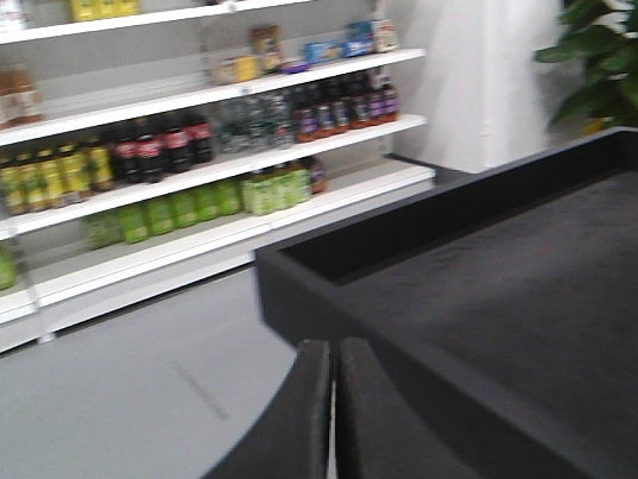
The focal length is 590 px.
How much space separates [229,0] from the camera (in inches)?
88.28

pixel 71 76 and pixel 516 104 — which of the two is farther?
pixel 516 104

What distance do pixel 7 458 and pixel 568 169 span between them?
150.0cm

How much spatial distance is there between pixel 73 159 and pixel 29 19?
0.47 m

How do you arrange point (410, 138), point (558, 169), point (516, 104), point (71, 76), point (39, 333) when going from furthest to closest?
point (410, 138) → point (516, 104) → point (71, 76) → point (39, 333) → point (558, 169)

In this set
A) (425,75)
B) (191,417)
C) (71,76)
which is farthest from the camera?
(425,75)

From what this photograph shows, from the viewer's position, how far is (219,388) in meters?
1.71

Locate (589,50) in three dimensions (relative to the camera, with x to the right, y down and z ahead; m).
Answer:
(1.076, -0.752, 2.330)

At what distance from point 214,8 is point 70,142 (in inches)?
28.42

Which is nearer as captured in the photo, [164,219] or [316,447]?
[316,447]

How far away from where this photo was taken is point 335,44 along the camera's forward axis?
8.719 ft

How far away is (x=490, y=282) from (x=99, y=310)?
1.75 meters

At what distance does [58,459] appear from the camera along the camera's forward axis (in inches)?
59.49

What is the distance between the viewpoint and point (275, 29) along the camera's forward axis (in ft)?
8.22

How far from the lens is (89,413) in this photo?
1671 mm

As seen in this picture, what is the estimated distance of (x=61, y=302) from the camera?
6.755 feet

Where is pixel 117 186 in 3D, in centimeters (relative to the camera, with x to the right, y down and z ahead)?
(-76.6, -20.3, 225.6)

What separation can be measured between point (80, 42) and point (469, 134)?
1.67m

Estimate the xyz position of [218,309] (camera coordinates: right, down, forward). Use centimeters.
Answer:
(-36.5, 25.4, 213.2)

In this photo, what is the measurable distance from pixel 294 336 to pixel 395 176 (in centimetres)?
216.8

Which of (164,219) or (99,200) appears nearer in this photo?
(99,200)

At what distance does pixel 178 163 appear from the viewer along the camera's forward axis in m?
2.30

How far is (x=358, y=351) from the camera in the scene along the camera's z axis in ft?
0.36
